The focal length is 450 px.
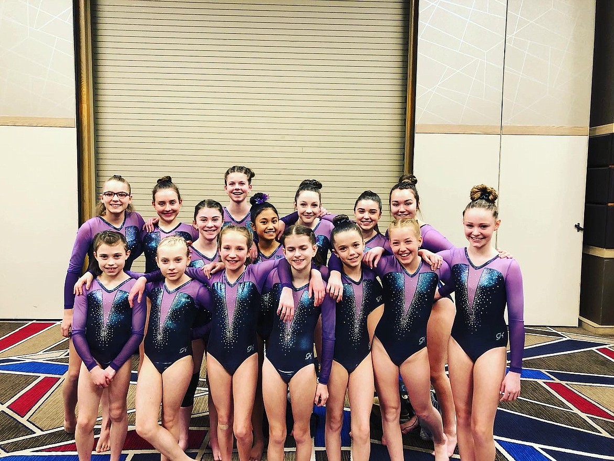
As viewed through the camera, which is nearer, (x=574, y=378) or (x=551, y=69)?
(x=574, y=378)

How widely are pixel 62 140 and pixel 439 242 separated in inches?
161

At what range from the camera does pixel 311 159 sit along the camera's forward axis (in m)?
5.21

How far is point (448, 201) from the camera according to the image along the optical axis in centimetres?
487

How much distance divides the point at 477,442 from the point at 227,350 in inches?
48.6

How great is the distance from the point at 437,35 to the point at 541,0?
45.5 inches

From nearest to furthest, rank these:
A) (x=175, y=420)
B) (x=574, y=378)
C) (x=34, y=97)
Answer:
(x=175, y=420)
(x=574, y=378)
(x=34, y=97)

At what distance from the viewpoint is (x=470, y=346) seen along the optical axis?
2120 mm

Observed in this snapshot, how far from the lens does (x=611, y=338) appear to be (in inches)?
183

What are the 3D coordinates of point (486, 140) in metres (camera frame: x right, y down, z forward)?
(1.92, -0.97, 4.83)

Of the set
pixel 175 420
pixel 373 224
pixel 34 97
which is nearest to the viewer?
pixel 175 420

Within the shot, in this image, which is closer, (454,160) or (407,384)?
(407,384)

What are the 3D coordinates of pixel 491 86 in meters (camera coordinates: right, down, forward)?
(1.96, -1.52, 4.77)

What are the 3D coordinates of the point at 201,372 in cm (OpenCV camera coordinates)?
(-86, 116, 366)

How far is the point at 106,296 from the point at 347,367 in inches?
49.1

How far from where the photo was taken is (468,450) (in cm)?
218

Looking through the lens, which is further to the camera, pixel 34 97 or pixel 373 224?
pixel 34 97

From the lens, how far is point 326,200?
5.30 metres

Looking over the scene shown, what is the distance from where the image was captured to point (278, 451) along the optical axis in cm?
209

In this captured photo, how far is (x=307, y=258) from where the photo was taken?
7.08 ft

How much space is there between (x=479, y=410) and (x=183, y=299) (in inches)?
58.4

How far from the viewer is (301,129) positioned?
5191 mm

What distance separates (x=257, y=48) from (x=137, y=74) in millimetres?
1368
